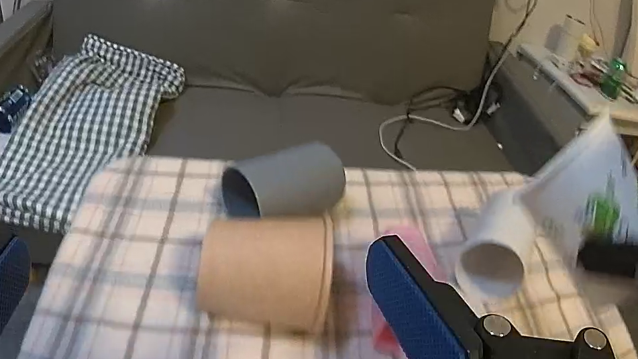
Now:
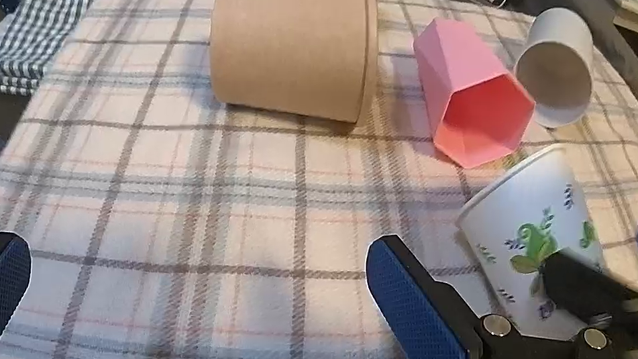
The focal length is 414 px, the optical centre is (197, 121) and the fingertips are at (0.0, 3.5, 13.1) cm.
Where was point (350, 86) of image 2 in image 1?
[307, 313]
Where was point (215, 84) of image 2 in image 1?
[200, 297]
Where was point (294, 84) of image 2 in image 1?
[263, 309]
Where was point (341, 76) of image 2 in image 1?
[299, 309]
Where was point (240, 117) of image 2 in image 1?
[219, 320]
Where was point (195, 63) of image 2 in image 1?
[183, 265]
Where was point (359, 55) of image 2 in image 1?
[315, 300]
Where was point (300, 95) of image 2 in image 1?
[267, 314]
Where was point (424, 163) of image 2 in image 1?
[366, 358]
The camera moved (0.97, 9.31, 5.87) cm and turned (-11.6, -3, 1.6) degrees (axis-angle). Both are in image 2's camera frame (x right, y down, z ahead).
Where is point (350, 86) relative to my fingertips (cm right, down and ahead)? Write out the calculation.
Match in image 1: (307, 313)
Lens distortion: too large to triangulate
Estimated depth ≈ 20.0 cm
Right of the camera ≈ 7.8 cm
Down from the camera ≈ -1.8 cm
From the fingertips = (right, down, depth) - fingertips = (7.8, -1.8, 20.0) - (0.0, 3.5, 13.1) = (7.8, -5.3, 6.9) cm
Between the fingers? no
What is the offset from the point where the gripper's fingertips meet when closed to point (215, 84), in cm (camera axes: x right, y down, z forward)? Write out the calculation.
Match in image 1: (200, 297)
Lens distortion: too large to triangulate
Estimated depth ≈ 22.8 cm
Right of the camera = (x - centre x) * depth / focal length = (215 - 197) * 22.8 / 414 = 1.0 cm
Down from the camera = (y - centre y) * depth / focal length = (84 - 121) * 22.8 / 414 = -2.0 cm
From the fingertips = (right, down, depth) - fingertips = (1.0, -2.0, 22.8) - (0.0, 3.5, 13.1) = (1.0, -5.5, 9.7) cm
Between the fingers? no
